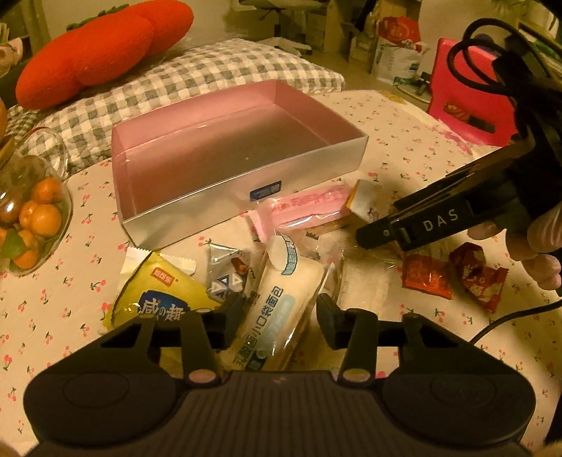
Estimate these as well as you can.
Report the longest visible dimension of the pink pack at (x=317, y=207).
Answer: 83 millimetres
In terms of depth, which comes first from the camera: the pink pack at (x=317, y=207) or the pink box at (x=194, y=162)?
Answer: the pink pack
